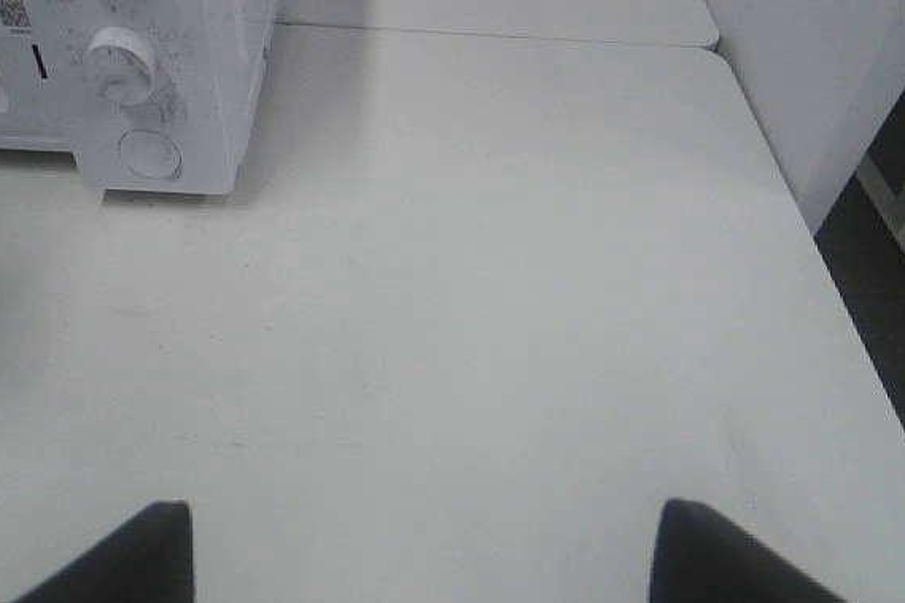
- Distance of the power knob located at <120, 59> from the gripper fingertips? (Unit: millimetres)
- The fingertips are 383 mm from the power knob located at <120, 59>.
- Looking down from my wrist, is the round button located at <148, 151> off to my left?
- yes
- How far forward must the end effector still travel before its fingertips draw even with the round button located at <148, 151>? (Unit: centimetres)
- 39.5 cm in the pointing direction.
